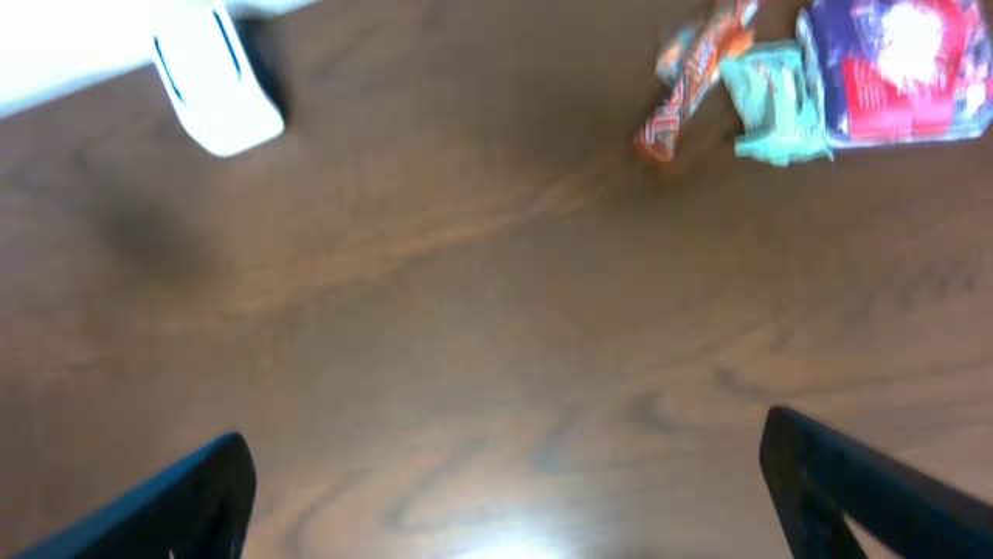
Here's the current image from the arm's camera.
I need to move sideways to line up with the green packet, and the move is 24.4 centimetres right.
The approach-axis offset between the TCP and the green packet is 37.7 centimetres.
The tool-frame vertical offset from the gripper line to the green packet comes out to 2.4 centimetres up.
